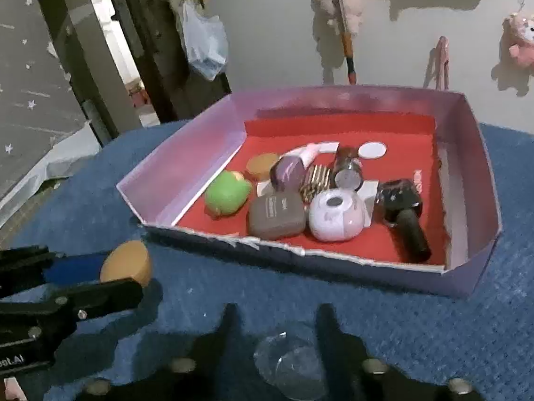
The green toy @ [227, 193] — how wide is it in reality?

Roughly 4.7cm

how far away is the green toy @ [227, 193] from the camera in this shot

Roughly 26.7cm

